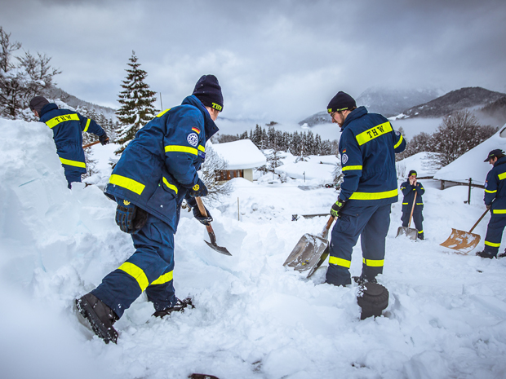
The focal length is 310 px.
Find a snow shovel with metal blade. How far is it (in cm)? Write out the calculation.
Location: (310, 251)
Edges: (295, 269), (334, 218)
Span in pixels = sqrt((334 - 295)^2 + (269 - 218)^2) = 64 px
Real span ≈ 56.6 cm
Distance = focal length * real span / span in pixels = 310 * 56.6 / 64 = 274.2 cm
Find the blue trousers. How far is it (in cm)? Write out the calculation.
Location: (143, 271)
Edges: (116, 313), (170, 228)
Span in pixels = sqrt((170 - 116)^2 + (313 - 228)^2) = 101 px
Real span ≈ 54.3 cm
Distance = focal length * real span / span in pixels = 310 * 54.3 / 101 = 166.7 cm
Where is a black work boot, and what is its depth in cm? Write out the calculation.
Location: (97, 317)
Edges: (81, 297), (117, 342)
Span in pixels = sqrt((117 - 81)^2 + (342 - 297)^2) = 58 px
Real span ≈ 26.6 cm
Distance = focal length * real span / span in pixels = 310 * 26.6 / 58 = 142.2 cm
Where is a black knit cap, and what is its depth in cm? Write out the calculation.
Location: (209, 92)
Edges: (201, 77), (220, 111)
Span in pixels = sqrt((220 - 201)^2 + (111 - 77)^2) = 39 px
Real span ≈ 26.3 cm
Distance = focal length * real span / span in pixels = 310 * 26.3 / 39 = 209.1 cm
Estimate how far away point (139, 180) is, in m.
1.700
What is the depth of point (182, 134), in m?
1.725
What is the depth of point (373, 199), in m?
2.241
